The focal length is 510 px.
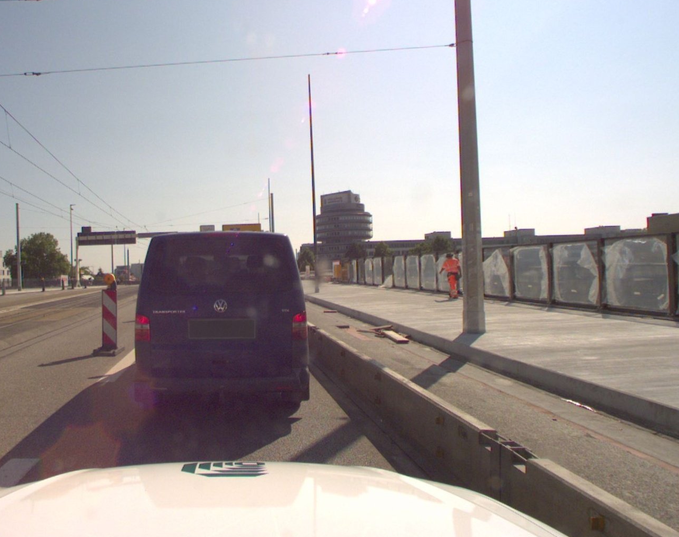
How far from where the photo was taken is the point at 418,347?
10971mm

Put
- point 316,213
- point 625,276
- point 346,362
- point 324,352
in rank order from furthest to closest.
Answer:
1. point 316,213
2. point 625,276
3. point 324,352
4. point 346,362

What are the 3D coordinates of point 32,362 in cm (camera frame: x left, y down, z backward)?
(512, 156, -761)

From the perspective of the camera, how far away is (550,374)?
760cm

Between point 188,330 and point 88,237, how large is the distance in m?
75.8

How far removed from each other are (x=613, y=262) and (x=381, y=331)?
5.93m

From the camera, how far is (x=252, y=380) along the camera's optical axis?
496 cm

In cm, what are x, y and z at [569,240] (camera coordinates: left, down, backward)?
(-609, -78, -1618)

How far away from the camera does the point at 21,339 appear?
31.9 feet

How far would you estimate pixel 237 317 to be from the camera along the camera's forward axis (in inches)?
198

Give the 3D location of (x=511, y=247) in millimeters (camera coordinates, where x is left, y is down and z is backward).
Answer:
(-5341, -688, -18700)

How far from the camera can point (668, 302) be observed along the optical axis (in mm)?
13013

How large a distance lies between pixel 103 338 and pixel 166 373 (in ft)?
22.3

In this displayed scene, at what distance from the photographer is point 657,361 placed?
26.5ft

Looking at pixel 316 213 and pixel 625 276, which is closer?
pixel 625 276

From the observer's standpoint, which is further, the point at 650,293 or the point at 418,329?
the point at 650,293

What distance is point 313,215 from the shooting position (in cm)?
2888

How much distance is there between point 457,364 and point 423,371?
1.28 m

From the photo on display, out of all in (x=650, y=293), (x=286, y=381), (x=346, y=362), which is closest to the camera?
(x=286, y=381)

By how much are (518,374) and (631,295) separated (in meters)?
7.32

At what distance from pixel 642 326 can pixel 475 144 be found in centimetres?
467

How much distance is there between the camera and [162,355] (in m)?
4.83

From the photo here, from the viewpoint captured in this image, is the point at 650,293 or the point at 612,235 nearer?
the point at 650,293
